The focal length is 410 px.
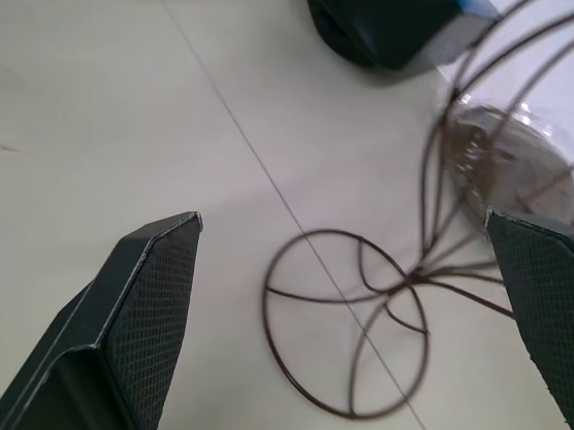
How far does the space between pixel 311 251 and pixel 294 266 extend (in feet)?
0.08

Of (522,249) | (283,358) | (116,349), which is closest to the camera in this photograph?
(116,349)

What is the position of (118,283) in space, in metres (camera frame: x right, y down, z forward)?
(-0.027, 0.011, 0.066)

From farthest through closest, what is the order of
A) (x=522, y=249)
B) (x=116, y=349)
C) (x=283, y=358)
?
1. (x=283, y=358)
2. (x=522, y=249)
3. (x=116, y=349)

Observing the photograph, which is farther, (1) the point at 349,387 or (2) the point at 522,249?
(1) the point at 349,387

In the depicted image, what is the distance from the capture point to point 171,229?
0.275 ft

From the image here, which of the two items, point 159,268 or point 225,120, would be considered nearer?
point 159,268

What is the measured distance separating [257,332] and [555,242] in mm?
260

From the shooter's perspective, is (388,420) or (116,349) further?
(388,420)

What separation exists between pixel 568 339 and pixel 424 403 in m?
0.31

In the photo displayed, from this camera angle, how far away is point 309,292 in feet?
1.14

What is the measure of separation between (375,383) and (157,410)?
0.29 metres

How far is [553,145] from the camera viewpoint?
553mm

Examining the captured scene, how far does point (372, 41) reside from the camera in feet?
1.50

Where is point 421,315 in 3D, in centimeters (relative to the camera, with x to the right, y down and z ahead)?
(12.8, 9.5, 38.7)

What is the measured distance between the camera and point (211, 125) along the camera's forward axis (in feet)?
1.30

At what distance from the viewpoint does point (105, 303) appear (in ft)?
0.20

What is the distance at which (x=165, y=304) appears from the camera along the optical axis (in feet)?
0.26

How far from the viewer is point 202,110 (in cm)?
40.1

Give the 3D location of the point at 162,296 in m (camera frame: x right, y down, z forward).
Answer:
(-0.024, 0.015, 0.077)

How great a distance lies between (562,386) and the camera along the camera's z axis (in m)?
0.07

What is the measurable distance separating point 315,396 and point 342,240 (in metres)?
0.14
